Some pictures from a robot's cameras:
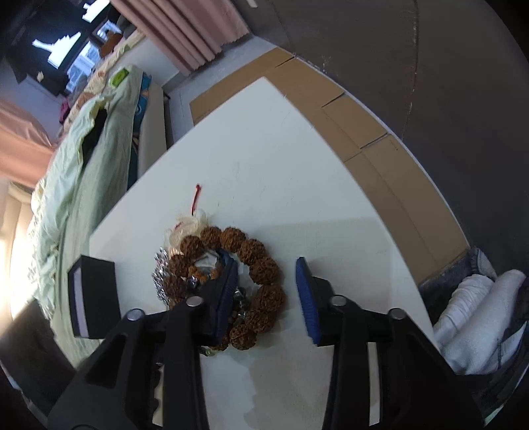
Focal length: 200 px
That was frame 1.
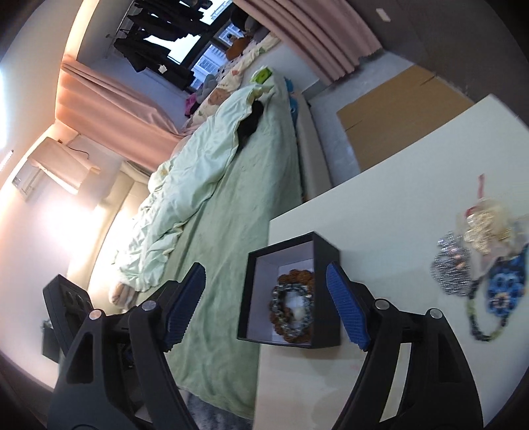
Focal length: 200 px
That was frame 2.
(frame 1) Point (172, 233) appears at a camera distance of 195 mm.
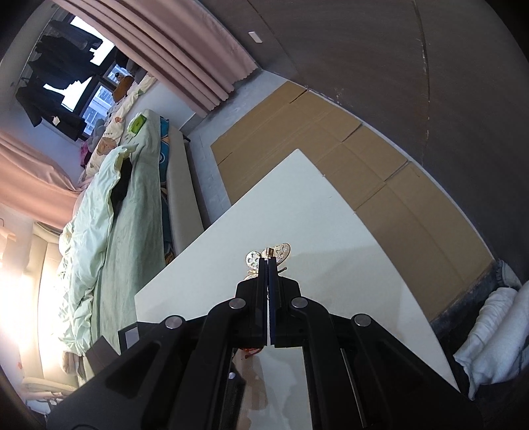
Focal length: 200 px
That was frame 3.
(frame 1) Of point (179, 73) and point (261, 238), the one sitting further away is point (179, 73).
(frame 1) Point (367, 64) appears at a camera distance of 436 mm.
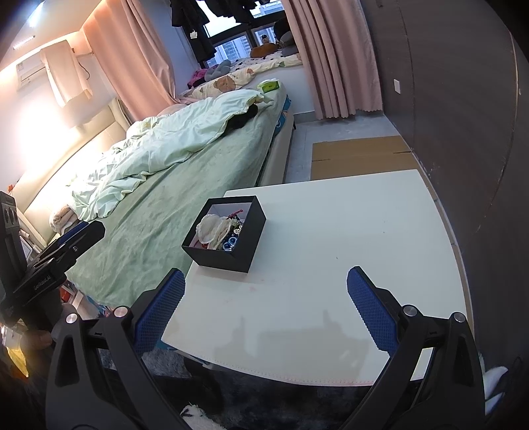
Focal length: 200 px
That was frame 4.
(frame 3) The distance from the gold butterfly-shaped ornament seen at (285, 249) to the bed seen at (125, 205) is 716 mm.
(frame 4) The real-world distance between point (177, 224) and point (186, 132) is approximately 519 mm.
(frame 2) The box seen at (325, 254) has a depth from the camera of 204 mm.
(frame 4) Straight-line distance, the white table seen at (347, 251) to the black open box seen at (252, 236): 153 mm.
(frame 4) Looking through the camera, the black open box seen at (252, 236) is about 328 mm away.
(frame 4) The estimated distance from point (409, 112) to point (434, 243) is 1134 mm.
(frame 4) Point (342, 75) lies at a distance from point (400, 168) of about 892 mm.
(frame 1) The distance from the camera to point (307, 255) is 134 mm.
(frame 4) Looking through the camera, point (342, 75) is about 1252 mm away.
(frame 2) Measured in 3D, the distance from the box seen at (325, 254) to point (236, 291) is 214 mm.
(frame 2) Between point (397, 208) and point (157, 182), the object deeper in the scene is point (157, 182).
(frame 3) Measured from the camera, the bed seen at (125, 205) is 624 mm away.
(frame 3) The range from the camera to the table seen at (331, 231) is 188 mm.
